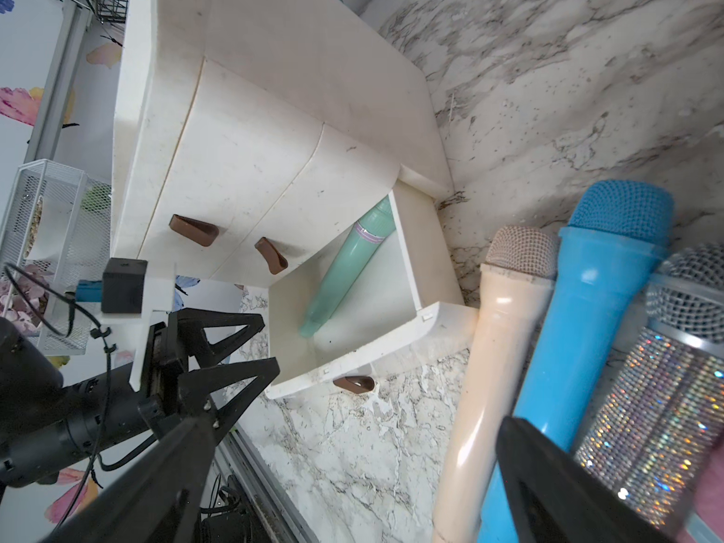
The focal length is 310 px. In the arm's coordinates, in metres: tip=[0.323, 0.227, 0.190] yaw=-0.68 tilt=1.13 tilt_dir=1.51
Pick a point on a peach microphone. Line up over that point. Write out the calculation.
Peach microphone: pixel (500, 332)
Going straight down, the gripper lands at: (546, 417)
Error right in the picture: about -0.018 m
Error up in the picture: about 0.047 m
Picture right, in the arm's axes = (cos(yaw), sin(yaw)) = (cos(-0.68), sin(-0.68)) = (0.778, -0.629)
Picture up, in the arm's axes = (-sin(yaw), cos(yaw)) = (0.629, 0.778)
Move = error right * picture right + error up * picture up = -0.018 * (0.778, -0.629) + 0.047 * (0.629, 0.778) = (0.016, 0.048) m
New position = tip + move = (0.323, 0.227) + (0.016, 0.048) = (0.339, 0.275) m
Length of the move = sqrt(0.016^2 + 0.048^2) = 0.051 m
Already lined up (within 0.02 m)? 0.051 >= 0.02, so no
